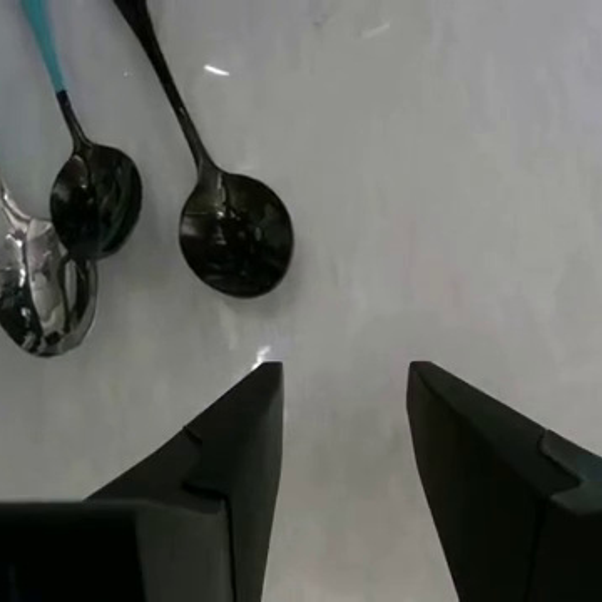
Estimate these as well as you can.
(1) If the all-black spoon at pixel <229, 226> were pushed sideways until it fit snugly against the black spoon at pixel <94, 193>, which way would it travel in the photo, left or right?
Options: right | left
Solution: left
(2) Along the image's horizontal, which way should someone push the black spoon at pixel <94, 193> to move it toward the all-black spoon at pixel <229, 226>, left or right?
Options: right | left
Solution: right
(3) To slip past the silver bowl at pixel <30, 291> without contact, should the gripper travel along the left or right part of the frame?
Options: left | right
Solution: right
